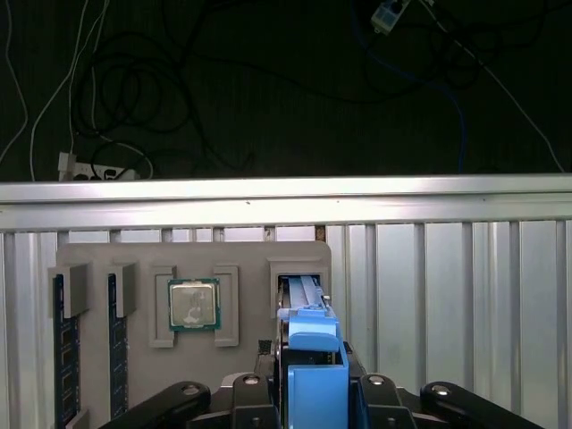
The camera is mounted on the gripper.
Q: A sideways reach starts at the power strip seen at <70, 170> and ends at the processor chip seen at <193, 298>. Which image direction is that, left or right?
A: right
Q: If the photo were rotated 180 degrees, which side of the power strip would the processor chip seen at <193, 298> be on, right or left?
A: left
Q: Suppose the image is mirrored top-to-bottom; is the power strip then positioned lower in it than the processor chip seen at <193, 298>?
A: yes
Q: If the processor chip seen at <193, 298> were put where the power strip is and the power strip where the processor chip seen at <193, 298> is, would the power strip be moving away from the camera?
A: no
